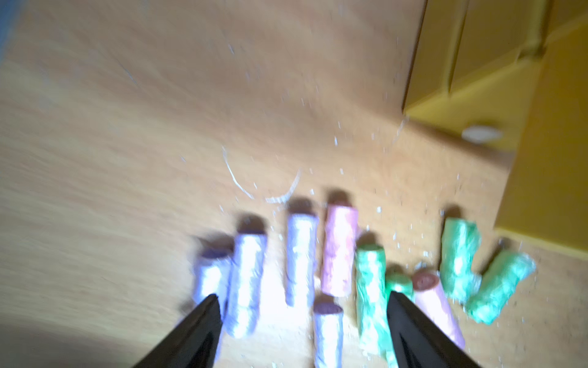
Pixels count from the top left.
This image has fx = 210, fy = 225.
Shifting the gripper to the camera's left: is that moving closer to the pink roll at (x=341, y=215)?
no

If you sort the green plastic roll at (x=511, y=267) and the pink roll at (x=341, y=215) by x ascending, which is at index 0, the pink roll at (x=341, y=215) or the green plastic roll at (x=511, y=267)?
the pink roll

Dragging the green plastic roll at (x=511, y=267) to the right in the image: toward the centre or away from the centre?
away from the centre

